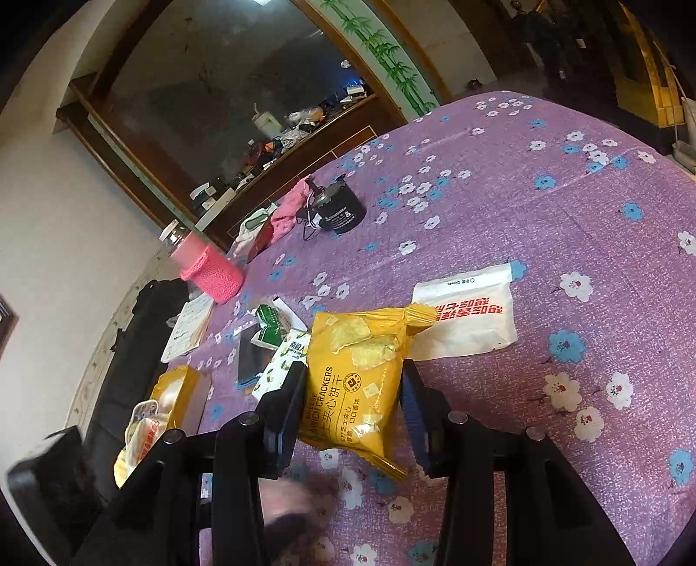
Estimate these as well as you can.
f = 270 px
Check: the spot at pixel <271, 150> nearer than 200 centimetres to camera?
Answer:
yes
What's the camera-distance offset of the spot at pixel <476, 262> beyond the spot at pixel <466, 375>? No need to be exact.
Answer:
roughly 5 centimetres
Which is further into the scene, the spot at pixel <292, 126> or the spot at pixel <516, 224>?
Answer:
the spot at pixel <292, 126>
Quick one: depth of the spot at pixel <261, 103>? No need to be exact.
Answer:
roughly 102 centimetres
